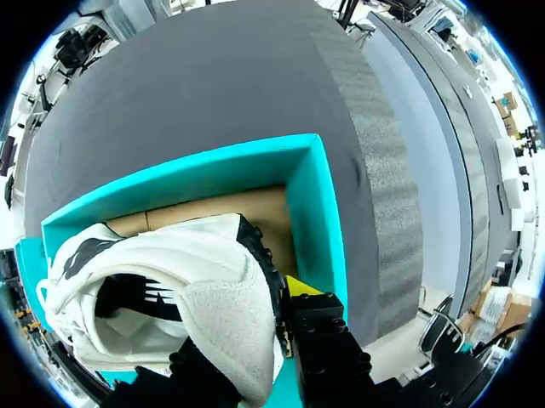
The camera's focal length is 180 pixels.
Operator: What is the distance between the camera and the surface at (359, 164)?
Robot: 24.6 centimetres
Operator: What is the distance between the camera and the surface at (414, 291)?
Robot: 24.9 centimetres
Operator: What is the distance between the camera and the surface at (403, 101)?
Robot: 26.5 centimetres
Operator: What is the distance between the camera and the surface at (310, 102)?
Robot: 24.6 centimetres
